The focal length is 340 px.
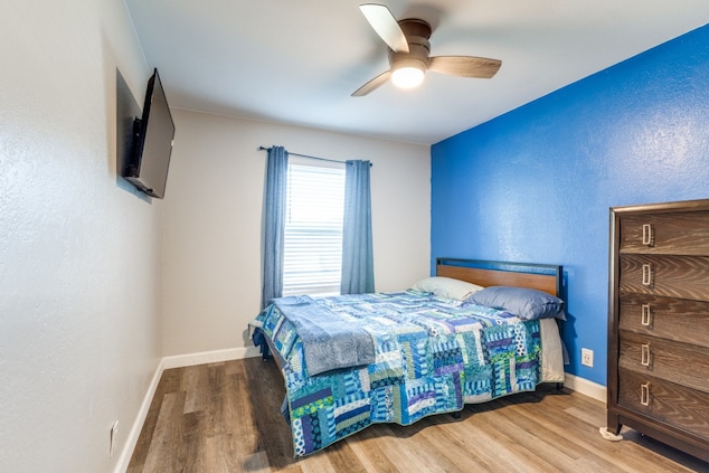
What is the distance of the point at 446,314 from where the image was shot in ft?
8.72

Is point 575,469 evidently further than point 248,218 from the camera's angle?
No

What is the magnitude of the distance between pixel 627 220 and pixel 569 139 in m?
1.10

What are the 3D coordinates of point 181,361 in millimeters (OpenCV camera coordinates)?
(-1666, 1209, 3243)

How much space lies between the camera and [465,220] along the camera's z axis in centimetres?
385

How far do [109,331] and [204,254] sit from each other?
1.91m

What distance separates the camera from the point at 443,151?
4.26 meters

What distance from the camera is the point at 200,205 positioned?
11.0ft

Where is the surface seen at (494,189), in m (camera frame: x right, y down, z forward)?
(1.45, -0.49, 3.49)

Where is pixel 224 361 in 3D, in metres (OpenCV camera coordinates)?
(-1.30, 1.25, 3.36)

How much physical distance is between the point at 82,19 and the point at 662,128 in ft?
10.4

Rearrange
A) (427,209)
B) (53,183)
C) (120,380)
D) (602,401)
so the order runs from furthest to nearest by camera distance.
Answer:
(427,209) → (602,401) → (120,380) → (53,183)

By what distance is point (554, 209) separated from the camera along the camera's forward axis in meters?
2.90

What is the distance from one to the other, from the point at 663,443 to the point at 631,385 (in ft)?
1.15

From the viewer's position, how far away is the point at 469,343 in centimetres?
235

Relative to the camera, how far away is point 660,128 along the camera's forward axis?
88.1 inches

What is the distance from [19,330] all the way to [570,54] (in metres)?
3.09

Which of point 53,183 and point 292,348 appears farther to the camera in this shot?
point 292,348

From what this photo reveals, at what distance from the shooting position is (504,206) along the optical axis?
11.1 feet

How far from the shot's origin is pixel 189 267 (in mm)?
3299

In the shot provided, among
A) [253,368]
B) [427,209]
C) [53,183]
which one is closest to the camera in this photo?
[53,183]

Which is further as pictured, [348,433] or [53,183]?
[348,433]

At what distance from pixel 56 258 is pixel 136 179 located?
0.80m
